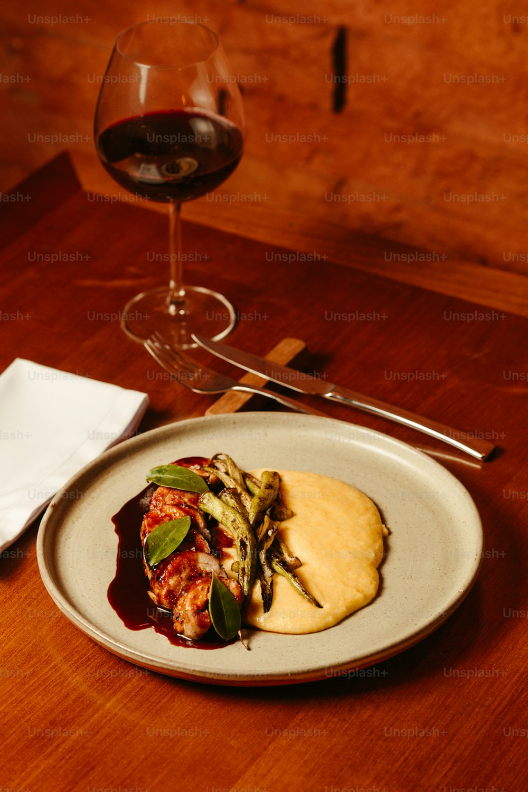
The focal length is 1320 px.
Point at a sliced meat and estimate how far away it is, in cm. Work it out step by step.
Pixel: (199, 606)
Edges: (176, 630), (227, 577)
Apparent size = √((227 - 176)² + (630 - 577)²) = 74 px
Physical size ≈ 4.0 cm
Distance from the camera = focal length × physical size / apparent size = 1320 × 4.0 / 74 = 71.4 cm
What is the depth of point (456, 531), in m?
0.79
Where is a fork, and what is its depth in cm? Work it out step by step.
Pixel: (209, 375)
Edges: (144, 345), (328, 416)
Apparent size = √((328 - 144)² + (416 - 345)²) = 197 px
Physical size ≈ 13.9 cm
Distance from the camera = focal length × physical size / apparent size = 1320 × 13.9 / 197 = 93.1 cm
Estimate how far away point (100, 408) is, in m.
0.89
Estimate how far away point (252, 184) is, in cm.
120.1
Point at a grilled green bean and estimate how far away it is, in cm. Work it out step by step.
Pixel: (237, 534)
Edges: (210, 492), (250, 590)
Apparent size = √((250 - 210)² + (590 - 492)²) = 106 px
Physical size ≈ 6.1 cm
Distance from the camera = focal length × physical size / apparent size = 1320 × 6.1 / 106 = 76.0 cm
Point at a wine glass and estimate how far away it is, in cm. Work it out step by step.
Pixel: (171, 155)
Edges: (164, 22), (180, 348)
Apparent size = √((180 - 164)² + (348 - 22)²) = 326 px
Physical size ≈ 22.9 cm
Distance from the camera = focal length × physical size / apparent size = 1320 × 22.9 / 326 = 92.7 cm
